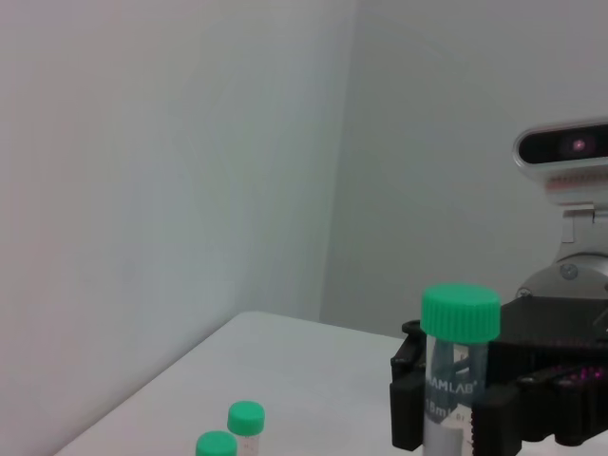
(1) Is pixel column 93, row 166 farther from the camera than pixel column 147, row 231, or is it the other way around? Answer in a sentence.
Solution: Of pixel column 93, row 166 and pixel column 147, row 231, the more distant from the viewpoint is pixel column 147, row 231.
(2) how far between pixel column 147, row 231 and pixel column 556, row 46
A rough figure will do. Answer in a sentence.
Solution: Measured in 3D, the distance from pixel column 147, row 231 to pixel column 556, row 46 is 0.73 meters.
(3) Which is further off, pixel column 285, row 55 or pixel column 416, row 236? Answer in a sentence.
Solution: When pixel column 285, row 55 and pixel column 416, row 236 are compared by camera distance, the farther is pixel column 416, row 236.
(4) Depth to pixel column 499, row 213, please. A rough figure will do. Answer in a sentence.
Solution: The depth of pixel column 499, row 213 is 1.02 meters.
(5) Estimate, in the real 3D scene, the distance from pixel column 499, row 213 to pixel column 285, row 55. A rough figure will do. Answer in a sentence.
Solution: Going straight from pixel column 499, row 213 to pixel column 285, row 55 covers 0.48 meters.
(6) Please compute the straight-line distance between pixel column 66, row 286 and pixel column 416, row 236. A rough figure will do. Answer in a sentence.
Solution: distance from pixel column 66, row 286 to pixel column 416, row 236 is roughly 0.72 meters
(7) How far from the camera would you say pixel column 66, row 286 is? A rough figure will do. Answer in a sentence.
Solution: The camera is separated from pixel column 66, row 286 by 0.48 meters.
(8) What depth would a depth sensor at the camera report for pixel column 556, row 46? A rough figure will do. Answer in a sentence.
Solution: Seen from the camera, pixel column 556, row 46 lies at a depth of 0.94 meters.
